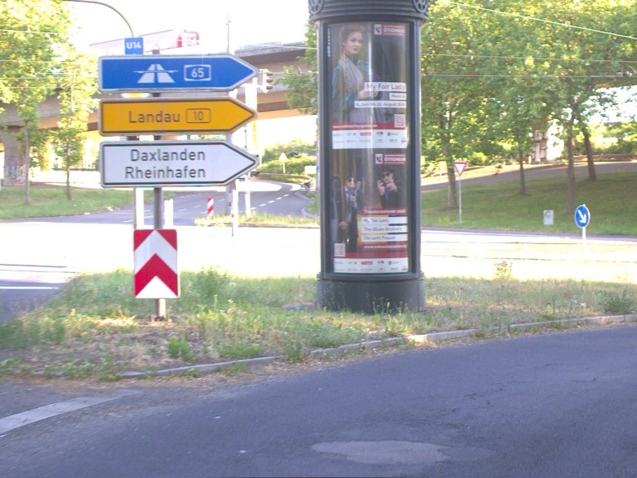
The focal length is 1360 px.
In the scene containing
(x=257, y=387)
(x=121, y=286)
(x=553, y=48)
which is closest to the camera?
(x=257, y=387)

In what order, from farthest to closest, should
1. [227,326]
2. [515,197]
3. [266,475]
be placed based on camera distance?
[515,197] > [227,326] > [266,475]

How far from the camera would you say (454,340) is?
1634 cm

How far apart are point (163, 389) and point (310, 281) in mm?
11464

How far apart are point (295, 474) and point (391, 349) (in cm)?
697

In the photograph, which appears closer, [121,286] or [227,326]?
[227,326]

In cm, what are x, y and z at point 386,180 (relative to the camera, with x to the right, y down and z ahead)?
(93, -79, 1856)

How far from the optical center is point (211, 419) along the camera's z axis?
33.7ft

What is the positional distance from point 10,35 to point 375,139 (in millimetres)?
61970

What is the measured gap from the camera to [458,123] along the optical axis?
67836 mm

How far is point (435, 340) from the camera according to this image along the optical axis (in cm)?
1609

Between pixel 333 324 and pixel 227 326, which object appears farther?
pixel 333 324

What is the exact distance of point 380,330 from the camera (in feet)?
54.3

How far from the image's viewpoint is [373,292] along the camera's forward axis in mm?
18580

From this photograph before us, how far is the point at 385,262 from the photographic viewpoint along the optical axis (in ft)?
61.2

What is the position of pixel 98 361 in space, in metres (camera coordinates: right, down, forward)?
(-1.93, 1.07, 11.98)

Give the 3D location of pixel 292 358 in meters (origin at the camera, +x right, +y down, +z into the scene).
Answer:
(-0.26, 1.18, 13.56)

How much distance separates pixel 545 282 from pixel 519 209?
4752 centimetres

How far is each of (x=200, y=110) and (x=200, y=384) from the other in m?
3.86

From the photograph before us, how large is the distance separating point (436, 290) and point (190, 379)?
1118 centimetres

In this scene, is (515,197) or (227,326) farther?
(515,197)

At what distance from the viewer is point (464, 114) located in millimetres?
71860

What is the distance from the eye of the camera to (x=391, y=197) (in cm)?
1862
